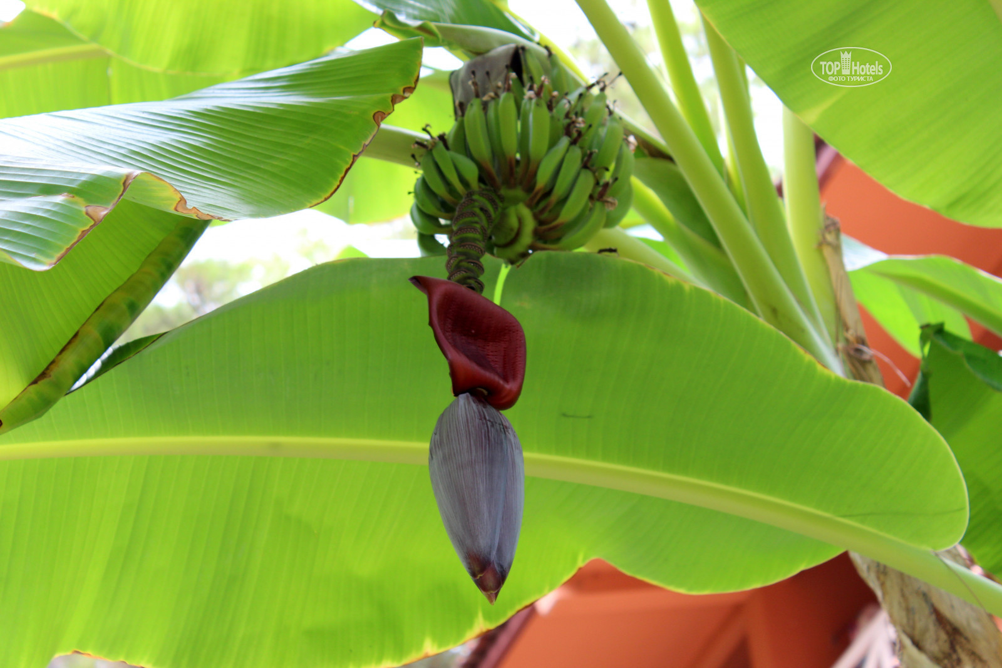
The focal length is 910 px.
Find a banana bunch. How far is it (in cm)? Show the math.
Position in the image: (527, 164)
Endpoints: (415, 190), (629, 142)
Size in pixels = √((629 − 415)² + (190 − 142)²) = 219 px
Physical size ≈ 34.6 cm
Distance = focal length × physical size / size in pixels = 910 × 34.6 / 219 = 143.8 cm
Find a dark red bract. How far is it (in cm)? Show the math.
Position in the image: (476, 340)
Endpoints: (429, 277), (516, 400)
Size in pixels = √((516 − 429)² + (400 − 277)²) = 151 px
Physical size ≈ 16.9 cm
Distance = focal length × physical size / size in pixels = 910 × 16.9 / 151 = 101.8 cm
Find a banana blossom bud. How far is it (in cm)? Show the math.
Position in the image: (477, 430)
Endpoints: (468, 288), (492, 601)
Size in pixels = √((492 − 468)² + (601 − 288)²) = 314 px
Physical size ≈ 33.1 cm
Distance = focal length × physical size / size in pixels = 910 × 33.1 / 314 = 95.9 cm
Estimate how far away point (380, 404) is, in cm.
141.8
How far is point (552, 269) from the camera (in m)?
1.385
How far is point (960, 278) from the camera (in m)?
1.906
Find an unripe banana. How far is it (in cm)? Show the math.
Position in the image: (508, 131)
Endpoints: (507, 91), (510, 179)
Size in pixels = √((510 − 507)² + (179 − 91)²) = 88 px
Physical size ≈ 13.6 cm
Distance = focal length × physical size / size in pixels = 910 × 13.6 / 88 = 140.6 cm
